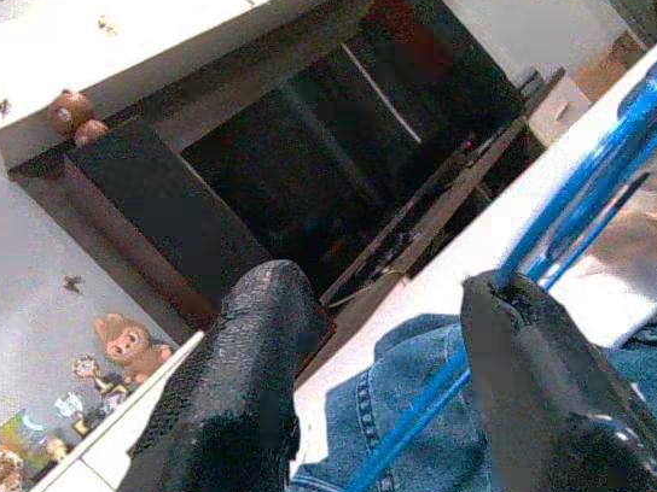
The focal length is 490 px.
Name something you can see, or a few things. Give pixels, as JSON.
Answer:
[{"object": "blue wire", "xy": [434, 393]}]

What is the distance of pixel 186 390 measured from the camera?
64mm

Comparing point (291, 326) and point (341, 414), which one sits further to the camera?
point (341, 414)

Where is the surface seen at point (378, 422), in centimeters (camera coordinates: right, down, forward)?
(2.8, 9.8, 26.9)

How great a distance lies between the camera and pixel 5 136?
4.626 feet

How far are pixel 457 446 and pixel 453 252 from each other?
50.0cm

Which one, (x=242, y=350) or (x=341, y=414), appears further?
(x=341, y=414)

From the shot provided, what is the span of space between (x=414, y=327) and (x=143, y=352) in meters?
1.30

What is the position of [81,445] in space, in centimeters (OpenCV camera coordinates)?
(-54.3, 44.0, 108.4)

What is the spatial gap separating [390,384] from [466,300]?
0.19m

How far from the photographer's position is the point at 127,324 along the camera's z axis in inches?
58.86

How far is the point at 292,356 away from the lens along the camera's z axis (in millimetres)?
81

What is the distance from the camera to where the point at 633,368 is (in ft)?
0.73

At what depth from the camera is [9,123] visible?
138.8cm

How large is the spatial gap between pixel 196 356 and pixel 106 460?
1214 millimetres

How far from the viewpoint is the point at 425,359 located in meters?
0.26

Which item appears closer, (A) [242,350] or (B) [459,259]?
(A) [242,350]

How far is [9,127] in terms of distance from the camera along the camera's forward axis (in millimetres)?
1390
